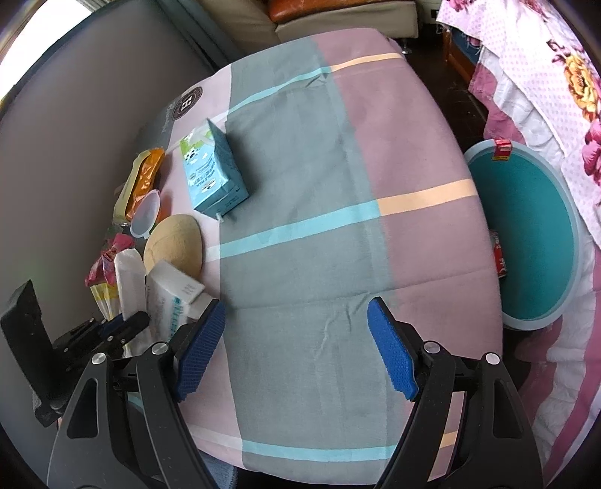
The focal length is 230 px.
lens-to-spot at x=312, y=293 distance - 0.182 m
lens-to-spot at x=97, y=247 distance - 0.371 m
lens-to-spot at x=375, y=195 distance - 0.182 m
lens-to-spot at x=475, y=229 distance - 0.145 m
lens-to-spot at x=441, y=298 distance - 0.144 m
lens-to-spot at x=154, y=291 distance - 0.185 m
